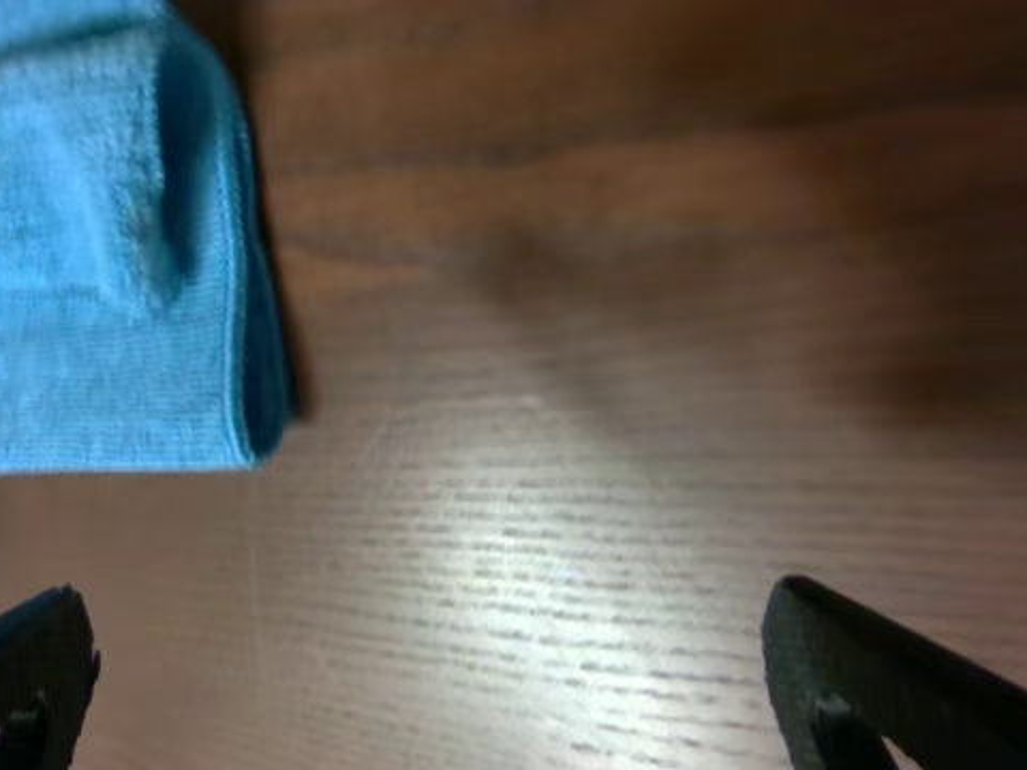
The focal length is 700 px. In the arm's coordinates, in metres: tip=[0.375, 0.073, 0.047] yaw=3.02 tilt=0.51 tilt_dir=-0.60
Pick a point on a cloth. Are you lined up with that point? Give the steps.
Cloth: at (3, 270)
Spot straight below the gripper: (538, 499)
Error right in the picture ≈ -0.146 m
Error up in the picture ≈ 0.045 m
Picture right, in the arm's axes = (cos(yaw), sin(yaw)) = (cos(3.02), sin(3.02)) = (-0.993, 0.121)
Picture up, in the arm's axes = (-sin(yaw), cos(yaw)) = (-0.121, -0.993)
Move = error right · picture right + error up · picture up = -0.146 · (-0.993, 0.121) + 0.045 · (-0.121, -0.993) = (0.140, -0.062) m
Goal = tip + move = (0.375, 0.073) + (0.140, -0.062) = (0.515, 0.011) m
Length of the move = √(0.140² + (-0.062)²) = 0.153 m
Lined up (within 0.02 m)? 0.153 ≥ 0.02, so no
